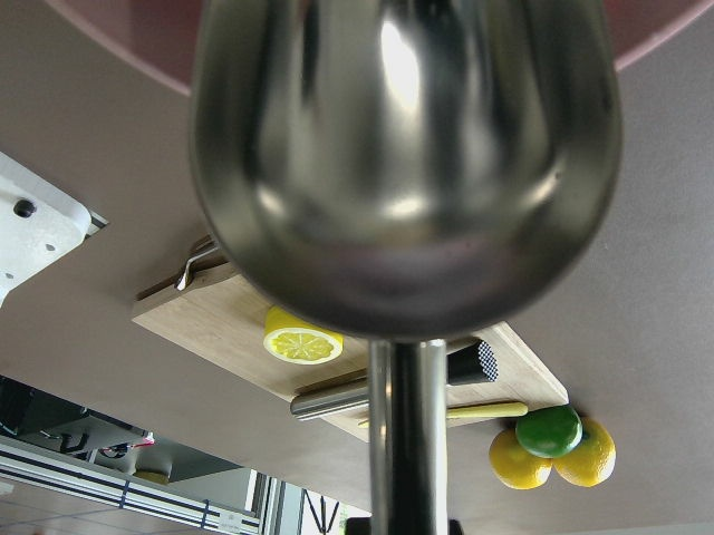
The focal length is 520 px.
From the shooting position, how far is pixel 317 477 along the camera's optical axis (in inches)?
31.66

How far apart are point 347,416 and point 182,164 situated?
340 millimetres

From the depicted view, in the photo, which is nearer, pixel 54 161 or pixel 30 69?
pixel 30 69

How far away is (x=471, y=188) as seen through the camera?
8.6 cm

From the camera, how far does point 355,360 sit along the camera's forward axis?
1.459ft

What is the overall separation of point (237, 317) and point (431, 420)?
0.319 meters

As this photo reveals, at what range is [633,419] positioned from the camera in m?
0.560

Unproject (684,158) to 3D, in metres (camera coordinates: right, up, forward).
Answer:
(0.177, 0.058, 0.279)

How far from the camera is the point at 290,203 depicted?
0.090 metres

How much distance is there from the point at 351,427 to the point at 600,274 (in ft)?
1.063

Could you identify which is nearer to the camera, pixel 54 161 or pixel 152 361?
pixel 54 161

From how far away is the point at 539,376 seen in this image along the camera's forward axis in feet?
1.494

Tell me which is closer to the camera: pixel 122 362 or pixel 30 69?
pixel 30 69

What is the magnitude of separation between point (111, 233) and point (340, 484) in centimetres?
62.1

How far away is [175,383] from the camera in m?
0.545

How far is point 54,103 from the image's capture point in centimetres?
27.0

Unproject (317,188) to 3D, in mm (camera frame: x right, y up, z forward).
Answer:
(-7, 13, 87)

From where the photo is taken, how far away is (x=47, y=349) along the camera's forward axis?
495 millimetres

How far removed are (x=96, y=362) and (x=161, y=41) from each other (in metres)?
0.447

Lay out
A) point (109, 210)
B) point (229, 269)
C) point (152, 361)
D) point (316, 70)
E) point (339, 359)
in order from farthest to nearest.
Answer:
point (152, 361)
point (339, 359)
point (229, 269)
point (109, 210)
point (316, 70)

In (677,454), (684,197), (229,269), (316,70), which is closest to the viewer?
(316,70)

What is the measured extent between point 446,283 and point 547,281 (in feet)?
0.072

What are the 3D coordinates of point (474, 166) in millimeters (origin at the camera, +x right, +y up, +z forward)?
(19, 16, 85)
